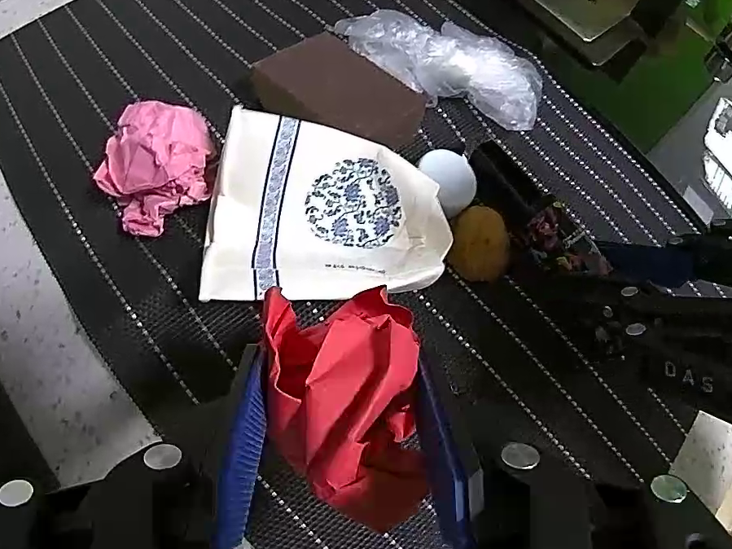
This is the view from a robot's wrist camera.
1. With columns numbered from the left edge, is the column shift that would bring the pink wad to the centre positive or negative?
positive
2. If you had to point to where the pink wad is, would you point right or left of centre?
left
